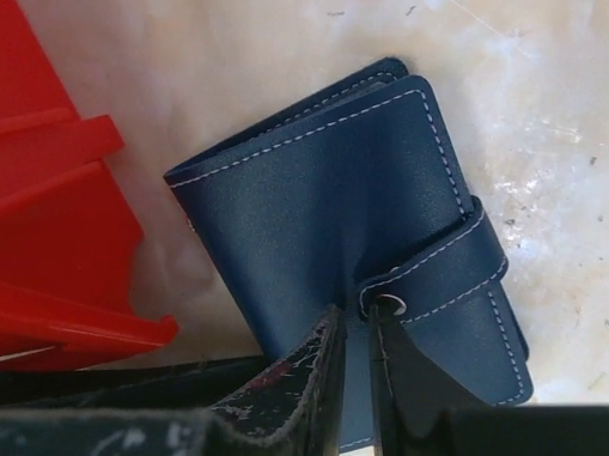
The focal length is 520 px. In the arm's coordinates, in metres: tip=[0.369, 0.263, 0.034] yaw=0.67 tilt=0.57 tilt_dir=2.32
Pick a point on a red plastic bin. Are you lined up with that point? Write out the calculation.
Red plastic bin: at (4, 233)
Where the gripper would land: (359, 311)
Error right in the picture ~ -0.067 m
Error up in the picture ~ 0.035 m
Picture right, in the arm's axes = (cos(yaw), sin(yaw)) = (cos(0.67), sin(0.67)) = (0.784, 0.621)
Picture up, in the arm's axes = (-sin(yaw), cos(yaw)) = (-0.621, 0.784)
Move = error right * picture right + error up * picture up = -0.067 * (0.784, 0.621) + 0.035 * (-0.621, 0.784) = (-0.074, -0.014) m
Goal = tip + move = (0.369, 0.263) + (-0.074, -0.014) = (0.295, 0.249) m
Distance to move = sqrt((-0.074)**2 + (-0.014)**2) = 0.075 m
Lined up (within 0.02 m)? 0.075 >= 0.02, so no
